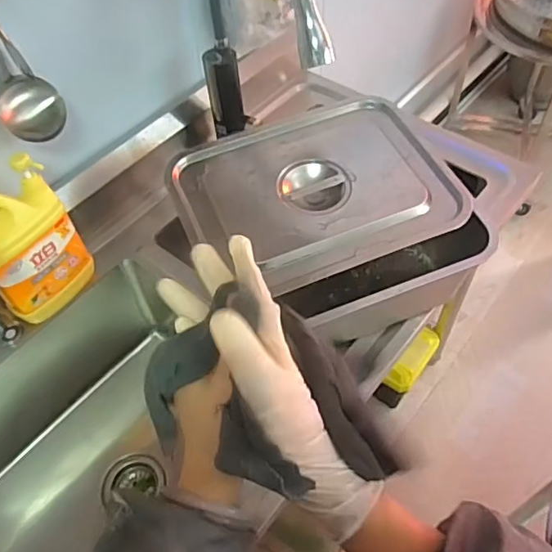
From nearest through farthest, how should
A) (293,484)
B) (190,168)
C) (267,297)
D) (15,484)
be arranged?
(293,484), (267,297), (190,168), (15,484)

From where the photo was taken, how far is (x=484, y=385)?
1661 mm

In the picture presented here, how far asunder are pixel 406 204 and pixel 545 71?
178.0 centimetres

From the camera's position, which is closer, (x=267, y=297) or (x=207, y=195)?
(x=267, y=297)

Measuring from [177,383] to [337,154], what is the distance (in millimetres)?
574

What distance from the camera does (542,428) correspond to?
4.963 feet

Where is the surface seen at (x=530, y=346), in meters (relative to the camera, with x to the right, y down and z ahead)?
(0.797, 0.222, 1.748)

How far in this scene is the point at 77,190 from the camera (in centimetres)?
90.6

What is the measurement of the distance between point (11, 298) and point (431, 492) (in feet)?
3.950

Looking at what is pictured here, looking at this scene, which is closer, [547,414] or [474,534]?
[474,534]

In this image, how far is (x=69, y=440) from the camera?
0.991m

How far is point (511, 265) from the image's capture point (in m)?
1.904

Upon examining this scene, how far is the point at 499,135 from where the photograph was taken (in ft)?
7.179

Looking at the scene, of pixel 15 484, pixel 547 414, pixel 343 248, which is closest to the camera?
pixel 343 248

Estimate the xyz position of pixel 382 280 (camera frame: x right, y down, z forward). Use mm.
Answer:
(170, 7, 891)

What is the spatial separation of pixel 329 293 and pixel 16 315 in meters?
0.476

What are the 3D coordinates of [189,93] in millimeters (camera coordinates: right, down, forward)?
(-160, -336, 1019)

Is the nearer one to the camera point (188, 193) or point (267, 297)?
point (267, 297)

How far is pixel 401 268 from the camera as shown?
89.9 centimetres

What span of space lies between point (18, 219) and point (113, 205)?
331 mm

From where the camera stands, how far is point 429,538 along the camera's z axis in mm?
326

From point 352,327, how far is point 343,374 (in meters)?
0.456

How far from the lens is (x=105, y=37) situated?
0.853 m
